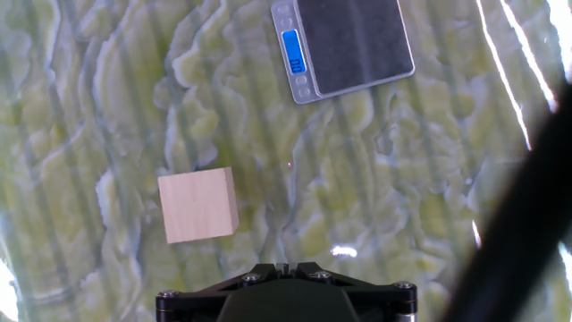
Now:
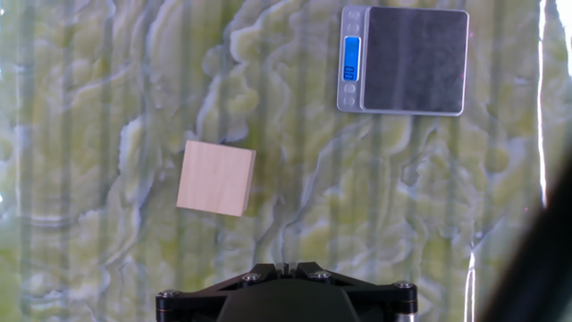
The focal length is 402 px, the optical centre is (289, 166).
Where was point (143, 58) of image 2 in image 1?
[95, 112]
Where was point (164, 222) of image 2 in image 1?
[163, 263]
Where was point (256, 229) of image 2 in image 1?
[255, 242]
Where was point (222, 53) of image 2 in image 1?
[170, 83]
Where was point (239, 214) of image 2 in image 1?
[231, 232]
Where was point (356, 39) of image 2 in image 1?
[292, 32]
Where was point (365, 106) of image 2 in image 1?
[322, 93]
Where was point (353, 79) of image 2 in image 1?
[302, 70]
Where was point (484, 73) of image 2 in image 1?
[425, 26]
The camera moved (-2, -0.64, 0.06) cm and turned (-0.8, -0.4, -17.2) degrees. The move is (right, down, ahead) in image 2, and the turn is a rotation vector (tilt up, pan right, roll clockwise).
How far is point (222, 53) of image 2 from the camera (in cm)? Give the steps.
Match in image 1: (170, 83)
Lens distortion: small
Without the rotation = (170, 83) rotated by (0.8, 0.4, 17.2) degrees = (203, 46)
Disparity in x = 203 − 222 = -19 px
Pixels from centre = 203 − 289 = -86 px
Depth = (focal length × move right − pixels from centre × move ahead) / disparity = (402 × (-2) − (-86) × 0.06) / (-19) = (-804 − (-5.16)) / (-19) = -798.84 / (-19) = 42.0 cm
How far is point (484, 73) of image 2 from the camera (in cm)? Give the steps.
Match in image 1: (425, 26)
Lens distortion: small
Without the rotation = (425, 26) rotated by (0.8, 0.4, 17.2) degrees = (465, 67)
Disparity in x = 465 − 484 = -19 px
Pixels from centre = 465 − 289 = 176 px
Depth = (focal length × move right − pixels from centre × move ahead) / disparity = (402 × (-2) − 176 × 0.06) / (-19) = (-804 − 10.56) / (-19) = -814.56 / (-19) = 42.9 cm
